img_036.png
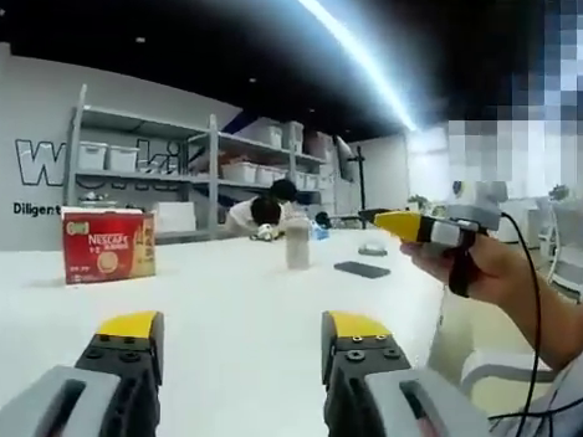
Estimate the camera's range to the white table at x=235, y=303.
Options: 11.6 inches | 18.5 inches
18.5 inches
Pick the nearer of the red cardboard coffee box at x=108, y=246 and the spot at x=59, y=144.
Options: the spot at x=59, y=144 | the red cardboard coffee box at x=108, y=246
the red cardboard coffee box at x=108, y=246
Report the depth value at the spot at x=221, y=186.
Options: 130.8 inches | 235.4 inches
130.8 inches
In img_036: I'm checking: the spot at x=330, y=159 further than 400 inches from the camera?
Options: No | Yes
No
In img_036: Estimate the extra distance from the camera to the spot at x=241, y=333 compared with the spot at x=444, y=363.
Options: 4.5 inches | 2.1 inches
4.5 inches
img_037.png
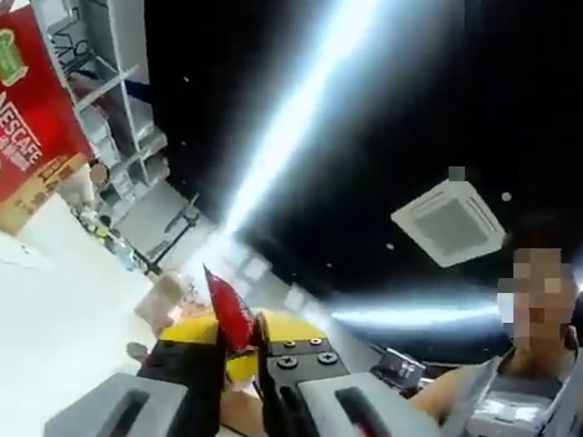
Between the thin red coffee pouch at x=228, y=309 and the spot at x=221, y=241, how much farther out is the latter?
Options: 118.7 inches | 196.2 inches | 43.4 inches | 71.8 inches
196.2 inches
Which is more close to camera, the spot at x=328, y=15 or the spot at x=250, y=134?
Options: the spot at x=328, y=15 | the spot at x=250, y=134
the spot at x=328, y=15
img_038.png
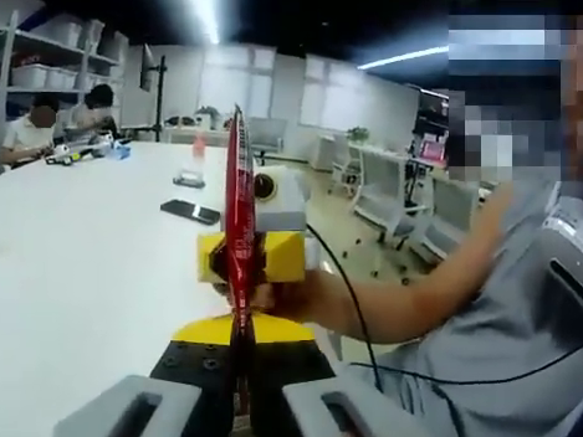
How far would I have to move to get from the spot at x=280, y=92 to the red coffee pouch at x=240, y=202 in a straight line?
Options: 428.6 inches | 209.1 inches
209.1 inches
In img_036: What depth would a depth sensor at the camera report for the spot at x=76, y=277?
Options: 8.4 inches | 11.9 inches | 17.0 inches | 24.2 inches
17.0 inches
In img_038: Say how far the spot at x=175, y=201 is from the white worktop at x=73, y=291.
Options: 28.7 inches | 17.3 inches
17.3 inches
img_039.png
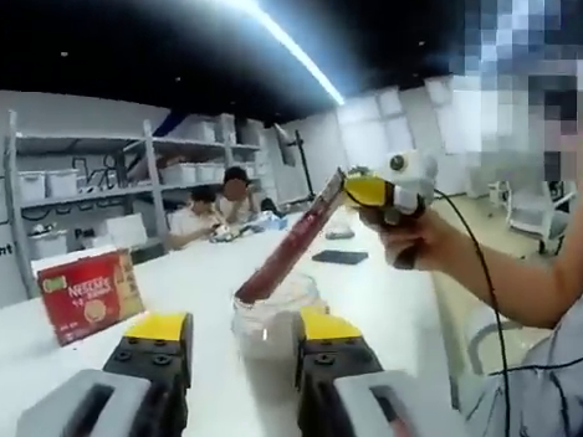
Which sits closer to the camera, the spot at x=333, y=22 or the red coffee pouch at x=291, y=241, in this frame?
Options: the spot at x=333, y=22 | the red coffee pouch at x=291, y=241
the red coffee pouch at x=291, y=241
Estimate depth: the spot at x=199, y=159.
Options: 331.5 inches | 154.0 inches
154.0 inches
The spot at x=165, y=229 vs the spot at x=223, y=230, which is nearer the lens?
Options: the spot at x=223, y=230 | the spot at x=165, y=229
the spot at x=223, y=230
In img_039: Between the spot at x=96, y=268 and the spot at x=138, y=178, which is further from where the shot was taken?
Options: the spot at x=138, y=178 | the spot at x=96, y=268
the spot at x=138, y=178
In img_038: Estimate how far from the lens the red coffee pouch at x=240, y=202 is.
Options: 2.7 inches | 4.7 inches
4.7 inches
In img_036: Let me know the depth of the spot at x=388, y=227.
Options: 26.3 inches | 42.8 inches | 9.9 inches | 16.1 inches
9.9 inches
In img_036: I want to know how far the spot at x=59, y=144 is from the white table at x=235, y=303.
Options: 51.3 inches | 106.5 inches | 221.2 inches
106.5 inches
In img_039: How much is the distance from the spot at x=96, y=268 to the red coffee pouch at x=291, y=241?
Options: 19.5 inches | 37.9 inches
19.5 inches
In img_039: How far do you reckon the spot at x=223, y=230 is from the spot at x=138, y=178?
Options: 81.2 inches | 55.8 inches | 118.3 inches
81.2 inches
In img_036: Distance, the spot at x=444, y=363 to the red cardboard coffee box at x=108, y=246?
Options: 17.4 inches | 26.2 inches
26.2 inches
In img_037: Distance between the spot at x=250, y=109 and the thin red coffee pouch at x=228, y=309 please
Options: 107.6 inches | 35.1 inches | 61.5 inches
107.6 inches
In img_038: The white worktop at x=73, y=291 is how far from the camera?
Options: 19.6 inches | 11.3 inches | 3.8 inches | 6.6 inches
11.3 inches
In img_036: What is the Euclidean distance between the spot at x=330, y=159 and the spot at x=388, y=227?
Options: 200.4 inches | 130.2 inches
200.4 inches
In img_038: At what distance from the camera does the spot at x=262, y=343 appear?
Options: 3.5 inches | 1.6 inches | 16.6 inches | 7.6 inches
3.5 inches
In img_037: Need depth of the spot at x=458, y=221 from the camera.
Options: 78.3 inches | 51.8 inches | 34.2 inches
78.3 inches
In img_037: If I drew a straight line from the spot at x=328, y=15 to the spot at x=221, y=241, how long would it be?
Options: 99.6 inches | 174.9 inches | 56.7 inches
174.9 inches
